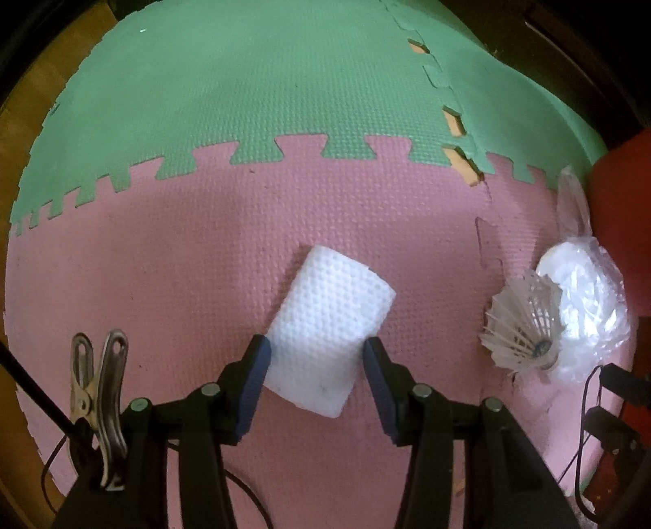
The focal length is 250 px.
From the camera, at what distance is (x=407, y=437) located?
6.1 cm

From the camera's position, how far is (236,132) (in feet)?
0.473

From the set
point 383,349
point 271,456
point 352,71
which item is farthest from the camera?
point 352,71

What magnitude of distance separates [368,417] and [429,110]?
0.739 feet

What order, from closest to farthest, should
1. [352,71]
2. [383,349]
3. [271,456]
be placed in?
[383,349] < [271,456] < [352,71]

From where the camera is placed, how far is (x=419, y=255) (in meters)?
0.139

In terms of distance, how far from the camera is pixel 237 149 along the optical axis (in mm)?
143

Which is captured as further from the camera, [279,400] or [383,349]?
[279,400]

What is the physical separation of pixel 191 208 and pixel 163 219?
0.022 metres

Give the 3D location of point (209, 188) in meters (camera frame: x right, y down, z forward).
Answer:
(-0.067, -0.056, 0.140)

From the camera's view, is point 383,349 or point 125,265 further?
point 125,265

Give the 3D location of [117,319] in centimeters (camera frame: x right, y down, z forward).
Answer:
(-13.8, 3.0, 13.2)

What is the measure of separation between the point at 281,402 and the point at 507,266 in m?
0.177

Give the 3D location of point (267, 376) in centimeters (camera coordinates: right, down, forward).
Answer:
(-2.5, 5.1, 12.0)

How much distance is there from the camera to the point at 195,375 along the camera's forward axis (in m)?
0.130

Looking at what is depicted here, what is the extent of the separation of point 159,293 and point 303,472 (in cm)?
14.8

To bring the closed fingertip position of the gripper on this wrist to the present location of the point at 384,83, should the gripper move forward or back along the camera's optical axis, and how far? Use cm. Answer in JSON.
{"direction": "forward", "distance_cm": 2.1}

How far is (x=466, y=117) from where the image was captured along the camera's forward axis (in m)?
0.151

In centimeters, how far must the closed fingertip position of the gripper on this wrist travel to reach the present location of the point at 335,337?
2.0

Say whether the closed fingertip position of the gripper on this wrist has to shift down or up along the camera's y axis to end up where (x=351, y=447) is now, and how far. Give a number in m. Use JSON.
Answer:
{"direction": "down", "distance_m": 0.071}

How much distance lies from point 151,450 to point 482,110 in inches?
12.12

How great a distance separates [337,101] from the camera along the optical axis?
14.8 cm

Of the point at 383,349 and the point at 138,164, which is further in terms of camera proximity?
the point at 138,164

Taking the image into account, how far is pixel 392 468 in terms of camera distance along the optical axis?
12.8 centimetres

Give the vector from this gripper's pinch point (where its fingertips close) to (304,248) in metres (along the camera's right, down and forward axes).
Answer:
(-0.006, -0.051, 0.007)

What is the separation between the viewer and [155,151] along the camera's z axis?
0.142m

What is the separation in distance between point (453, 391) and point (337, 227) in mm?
129
